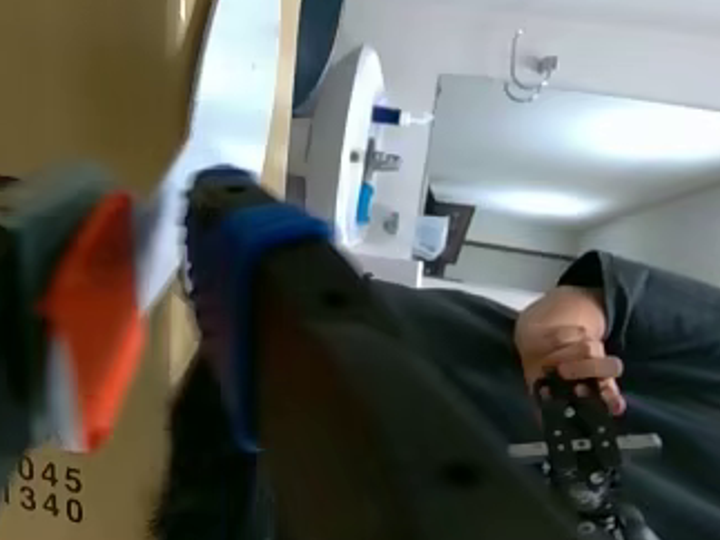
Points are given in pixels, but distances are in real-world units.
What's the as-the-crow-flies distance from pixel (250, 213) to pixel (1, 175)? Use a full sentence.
The 3D distance between pixel (250, 213) and pixel (1, 175) comes to 5.7 cm.
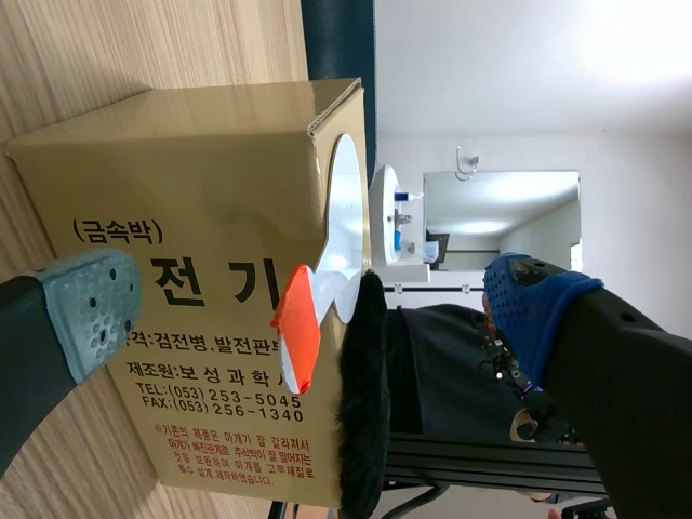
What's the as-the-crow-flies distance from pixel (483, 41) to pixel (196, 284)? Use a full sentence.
The 3D distance between pixel (483, 41) and pixel (196, 284) comes to 194.1 cm.
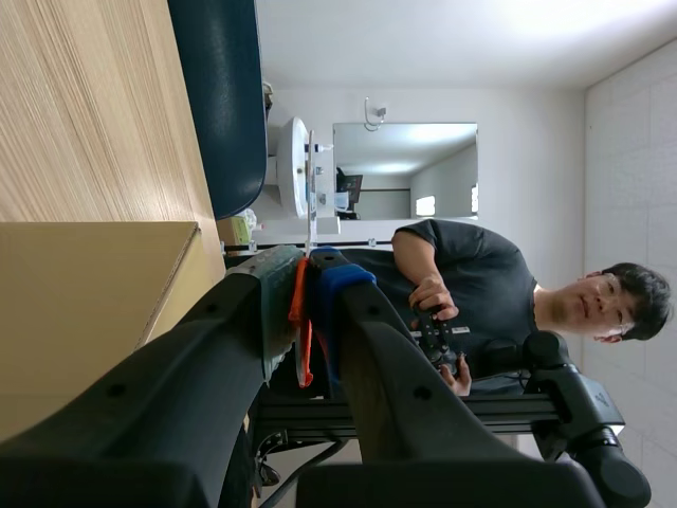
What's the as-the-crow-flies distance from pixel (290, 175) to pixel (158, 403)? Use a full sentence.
The 3D distance between pixel (290, 175) and pixel (158, 403) comes to 236.6 cm.
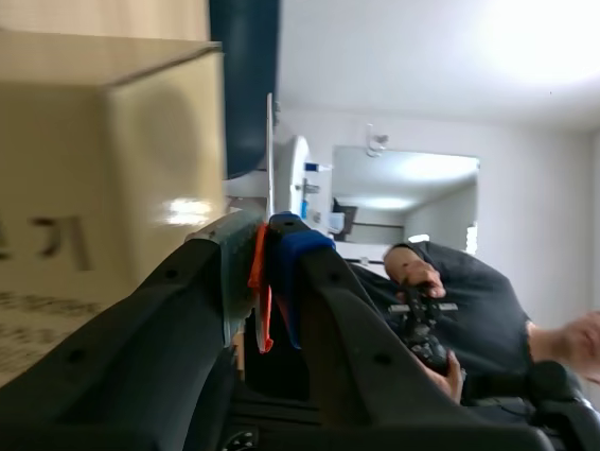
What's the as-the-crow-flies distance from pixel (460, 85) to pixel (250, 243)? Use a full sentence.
The 3D distance between pixel (460, 85) and pixel (250, 243) comes to 239.8 cm.
